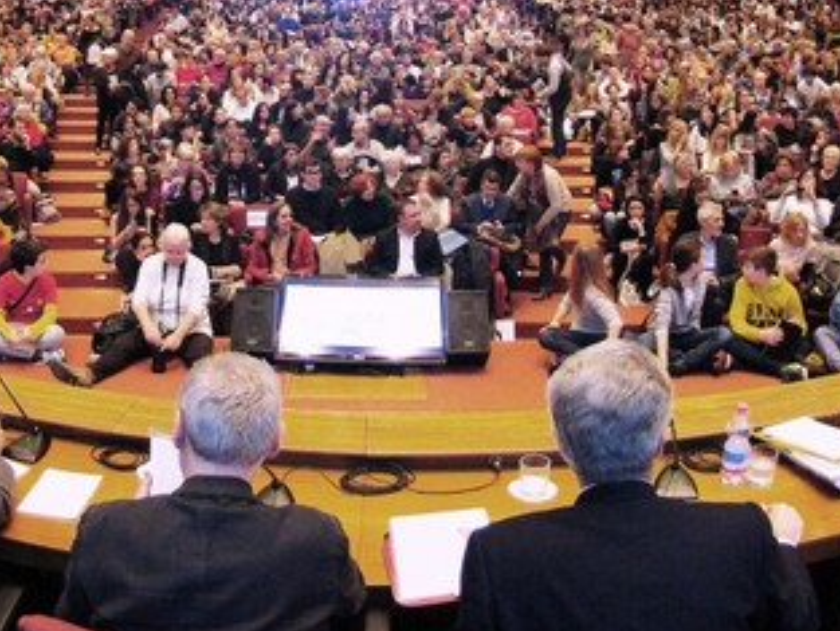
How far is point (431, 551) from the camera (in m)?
2.707
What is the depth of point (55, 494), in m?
3.036
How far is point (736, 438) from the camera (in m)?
3.195
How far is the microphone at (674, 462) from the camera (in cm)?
312.8
